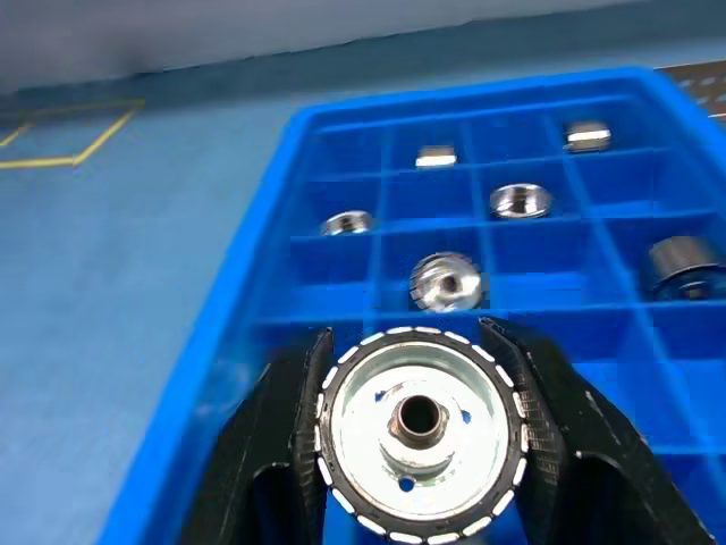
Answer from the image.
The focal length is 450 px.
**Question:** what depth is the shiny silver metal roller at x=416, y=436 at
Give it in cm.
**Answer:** Measured from the camera, the shiny silver metal roller at x=416, y=436 is 7.4 cm away.

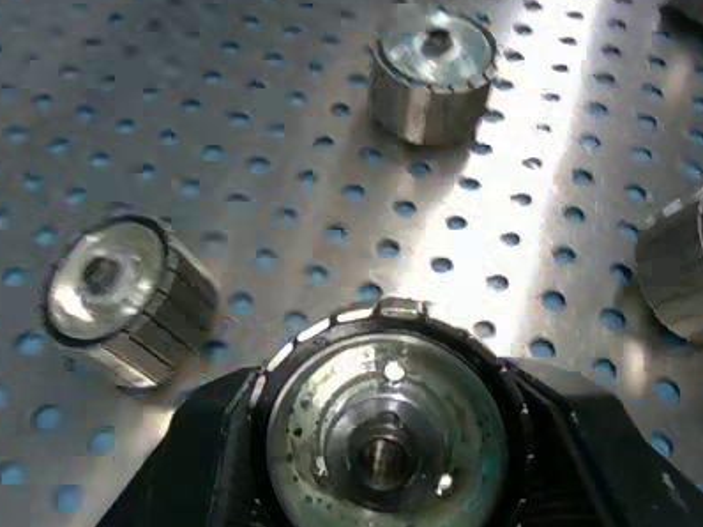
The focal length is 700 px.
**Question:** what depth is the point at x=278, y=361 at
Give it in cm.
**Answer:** Measured from the camera, the point at x=278, y=361 is 9.5 cm away.

